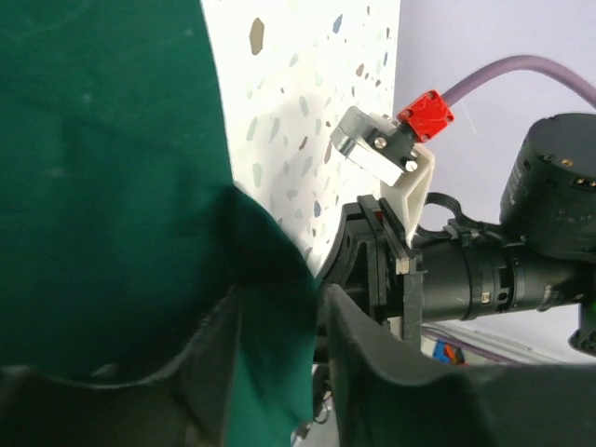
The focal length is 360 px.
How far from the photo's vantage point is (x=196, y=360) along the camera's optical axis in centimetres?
7.7

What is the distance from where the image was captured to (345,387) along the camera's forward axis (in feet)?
0.275

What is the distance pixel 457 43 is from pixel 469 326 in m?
0.566

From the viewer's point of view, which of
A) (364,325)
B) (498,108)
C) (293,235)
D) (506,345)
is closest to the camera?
(364,325)

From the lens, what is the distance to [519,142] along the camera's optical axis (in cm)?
47.6

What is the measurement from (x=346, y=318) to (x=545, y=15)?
17.36 inches

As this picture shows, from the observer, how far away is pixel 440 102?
0.553ft

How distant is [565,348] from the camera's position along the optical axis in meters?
0.687

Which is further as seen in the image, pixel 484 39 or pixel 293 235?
pixel 484 39

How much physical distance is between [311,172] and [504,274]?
0.165 meters

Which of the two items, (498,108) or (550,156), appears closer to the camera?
(550,156)

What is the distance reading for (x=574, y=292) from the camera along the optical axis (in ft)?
0.690

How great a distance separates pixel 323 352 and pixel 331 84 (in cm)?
21.0

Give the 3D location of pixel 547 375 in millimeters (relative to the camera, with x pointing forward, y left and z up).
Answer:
(33, -22, -14)

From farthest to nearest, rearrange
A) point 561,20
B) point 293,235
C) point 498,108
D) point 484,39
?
point 498,108 > point 484,39 > point 561,20 > point 293,235

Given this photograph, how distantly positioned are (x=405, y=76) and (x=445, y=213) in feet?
0.812

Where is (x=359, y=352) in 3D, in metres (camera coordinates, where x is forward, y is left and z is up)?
(0.079, -0.012, -0.028)

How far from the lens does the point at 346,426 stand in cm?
8.3

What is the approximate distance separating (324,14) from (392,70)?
213 mm

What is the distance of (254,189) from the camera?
0.776ft

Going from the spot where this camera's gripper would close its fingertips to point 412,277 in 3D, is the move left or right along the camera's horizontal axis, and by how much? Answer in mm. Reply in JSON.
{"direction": "right", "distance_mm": 65}

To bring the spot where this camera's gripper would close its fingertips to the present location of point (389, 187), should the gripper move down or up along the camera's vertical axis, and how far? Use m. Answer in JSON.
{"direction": "up", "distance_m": 0.047}

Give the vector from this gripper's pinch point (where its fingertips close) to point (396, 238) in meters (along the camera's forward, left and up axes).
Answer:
(0.052, -0.059, 0.018)

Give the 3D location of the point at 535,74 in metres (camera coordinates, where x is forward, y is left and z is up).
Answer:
(0.415, -0.268, 0.177)

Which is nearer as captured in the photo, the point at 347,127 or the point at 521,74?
the point at 347,127

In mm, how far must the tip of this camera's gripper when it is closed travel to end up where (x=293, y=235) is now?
161

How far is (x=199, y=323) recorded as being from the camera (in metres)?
0.100
